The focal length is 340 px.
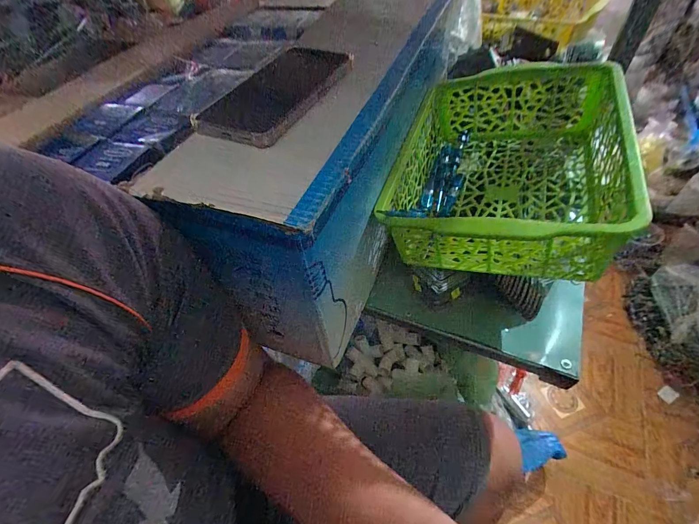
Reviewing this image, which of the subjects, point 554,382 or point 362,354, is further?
point 362,354

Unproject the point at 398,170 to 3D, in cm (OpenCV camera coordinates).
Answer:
(5.6, -10.5, 39.2)

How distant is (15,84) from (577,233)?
0.757m

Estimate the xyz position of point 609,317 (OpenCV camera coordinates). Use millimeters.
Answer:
(912, 196, 1207)

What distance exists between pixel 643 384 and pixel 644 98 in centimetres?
189.7

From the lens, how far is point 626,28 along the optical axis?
0.518 metres

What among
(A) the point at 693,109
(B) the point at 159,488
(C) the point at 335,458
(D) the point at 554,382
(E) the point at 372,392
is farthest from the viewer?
(A) the point at 693,109

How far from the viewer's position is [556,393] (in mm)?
1033

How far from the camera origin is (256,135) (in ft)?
0.910

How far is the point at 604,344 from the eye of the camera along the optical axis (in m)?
1.164

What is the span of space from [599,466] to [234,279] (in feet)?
3.656

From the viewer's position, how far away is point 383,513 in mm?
249

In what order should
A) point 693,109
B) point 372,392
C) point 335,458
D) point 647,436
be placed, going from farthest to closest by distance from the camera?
point 693,109, point 647,436, point 372,392, point 335,458

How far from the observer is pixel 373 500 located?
0.839ft

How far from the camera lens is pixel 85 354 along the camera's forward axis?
16.9 centimetres

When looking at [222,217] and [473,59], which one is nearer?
[222,217]

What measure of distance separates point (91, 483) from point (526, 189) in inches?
18.56

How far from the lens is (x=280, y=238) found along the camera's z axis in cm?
23.1

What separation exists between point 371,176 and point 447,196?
16.8cm

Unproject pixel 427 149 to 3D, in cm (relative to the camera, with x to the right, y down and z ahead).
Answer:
(10.6, -15.3, 46.8)

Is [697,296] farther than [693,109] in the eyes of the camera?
No

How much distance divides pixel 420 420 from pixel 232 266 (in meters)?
0.476

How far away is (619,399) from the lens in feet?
3.349
